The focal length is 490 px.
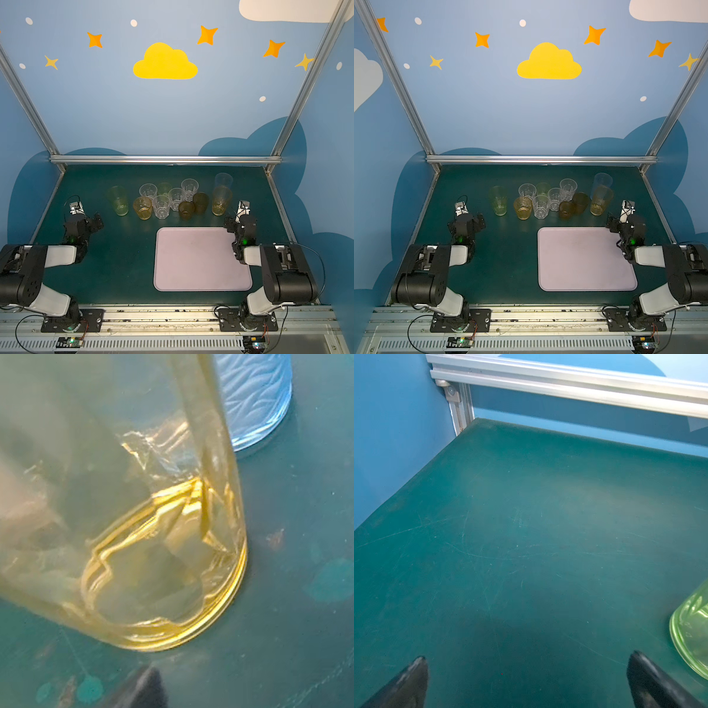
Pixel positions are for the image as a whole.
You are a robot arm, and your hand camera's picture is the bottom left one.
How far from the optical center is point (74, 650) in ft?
0.669

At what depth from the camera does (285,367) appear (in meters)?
0.201

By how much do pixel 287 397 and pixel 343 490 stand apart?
0.166ft

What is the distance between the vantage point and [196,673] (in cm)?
18.6

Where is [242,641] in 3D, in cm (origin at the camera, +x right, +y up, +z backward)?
(2.4, -3.6, -18.5)

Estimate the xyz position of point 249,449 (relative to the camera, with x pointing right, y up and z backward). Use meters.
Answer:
(0.031, 0.033, -0.222)

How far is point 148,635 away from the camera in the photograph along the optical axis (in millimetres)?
178

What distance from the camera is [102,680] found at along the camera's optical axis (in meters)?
0.196

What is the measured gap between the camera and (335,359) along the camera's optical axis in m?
0.235

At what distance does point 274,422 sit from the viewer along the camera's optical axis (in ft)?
0.715

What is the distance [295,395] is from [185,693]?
12.9cm

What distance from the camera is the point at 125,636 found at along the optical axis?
6.86 inches

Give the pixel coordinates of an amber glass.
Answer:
[94, 431]
